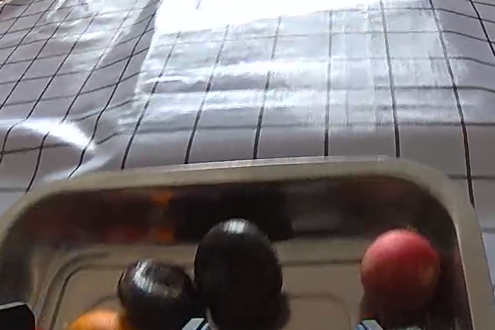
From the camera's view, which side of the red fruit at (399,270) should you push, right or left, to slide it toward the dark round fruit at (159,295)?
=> right
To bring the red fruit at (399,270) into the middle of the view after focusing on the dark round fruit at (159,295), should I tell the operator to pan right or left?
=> right
